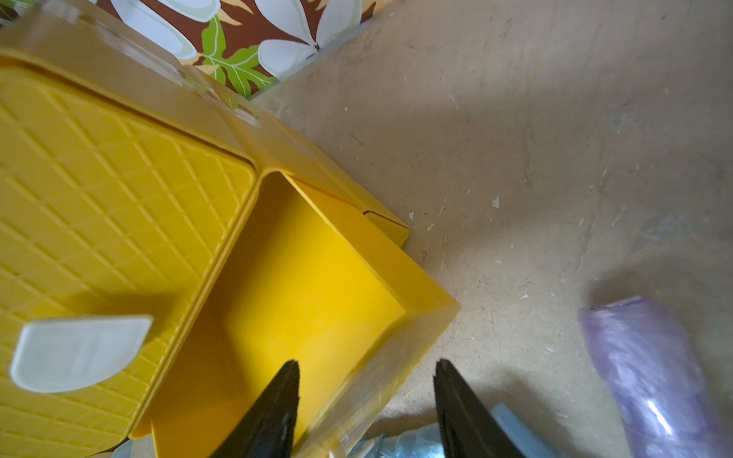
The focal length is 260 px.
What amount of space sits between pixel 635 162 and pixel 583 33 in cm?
9.7

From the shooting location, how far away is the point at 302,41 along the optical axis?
0.40m

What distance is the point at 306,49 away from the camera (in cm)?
41.3

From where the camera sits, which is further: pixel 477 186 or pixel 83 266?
pixel 477 186

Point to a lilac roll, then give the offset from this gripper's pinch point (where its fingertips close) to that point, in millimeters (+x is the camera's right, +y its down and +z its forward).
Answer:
(651, 368), offset (129, 8, 21)

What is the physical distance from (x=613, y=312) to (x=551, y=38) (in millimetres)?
188

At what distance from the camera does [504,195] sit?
0.20 m

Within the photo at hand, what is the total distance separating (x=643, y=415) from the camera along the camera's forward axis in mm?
117

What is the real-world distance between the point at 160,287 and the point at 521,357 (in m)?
0.21

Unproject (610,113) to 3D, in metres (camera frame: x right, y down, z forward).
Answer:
(0.159, -0.069, 0.167)

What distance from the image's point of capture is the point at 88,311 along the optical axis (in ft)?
0.34

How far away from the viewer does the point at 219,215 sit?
0.372 feet

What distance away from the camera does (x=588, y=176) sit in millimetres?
168

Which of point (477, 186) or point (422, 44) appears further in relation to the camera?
point (422, 44)

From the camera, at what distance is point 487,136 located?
0.692 feet

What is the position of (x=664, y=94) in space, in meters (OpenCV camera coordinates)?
(0.179, -0.075, 0.153)

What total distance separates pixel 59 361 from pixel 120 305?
0.076 ft

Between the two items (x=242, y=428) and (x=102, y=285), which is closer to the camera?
(x=242, y=428)
